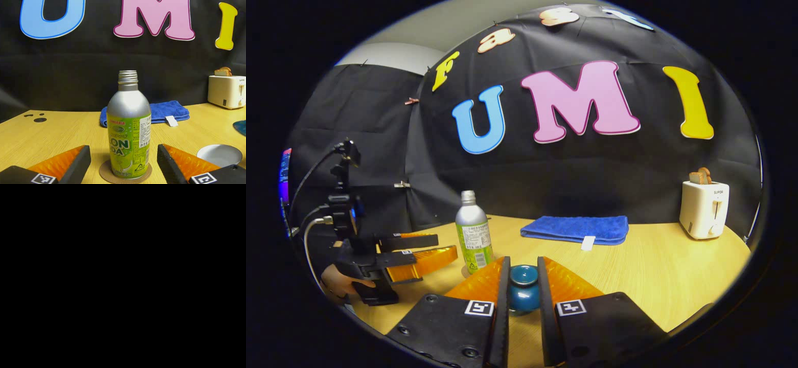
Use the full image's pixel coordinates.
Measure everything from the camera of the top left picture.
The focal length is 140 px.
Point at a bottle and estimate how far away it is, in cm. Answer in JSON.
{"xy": [129, 128], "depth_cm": 16.0}
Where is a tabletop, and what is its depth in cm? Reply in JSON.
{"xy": [18, 141], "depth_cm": 24.8}
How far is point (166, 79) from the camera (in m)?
0.57
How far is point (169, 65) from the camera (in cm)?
55.7
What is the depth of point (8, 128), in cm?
30.9
